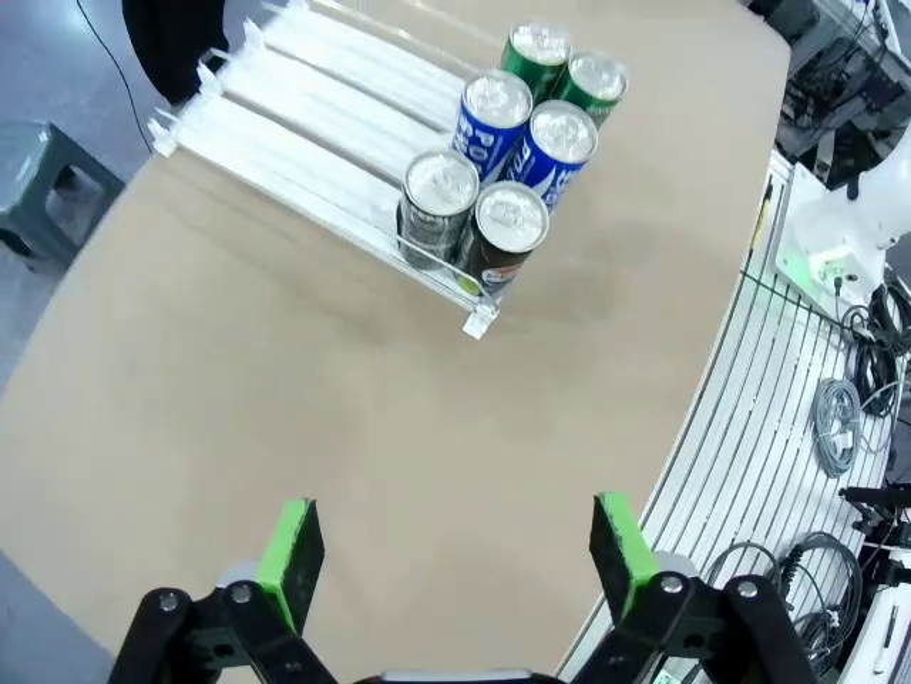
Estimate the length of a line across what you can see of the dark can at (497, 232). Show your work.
Real size: about 4.6 cm
Edges: (473, 214), (527, 255)
Size in pixels = sqrt((527 - 473)^2 + (255 - 214)^2) = 68 px
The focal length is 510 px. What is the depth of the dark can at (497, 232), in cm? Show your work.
Distance = focal length * real size / size in pixels = 510 * 4.6 / 68 = 34.5 cm
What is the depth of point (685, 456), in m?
0.608
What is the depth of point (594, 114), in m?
0.372
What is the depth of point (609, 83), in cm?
36.0
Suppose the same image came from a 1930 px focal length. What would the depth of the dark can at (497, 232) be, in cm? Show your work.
Distance = focal length * real size / size in pixels = 1930 * 4.6 / 68 = 130.6 cm
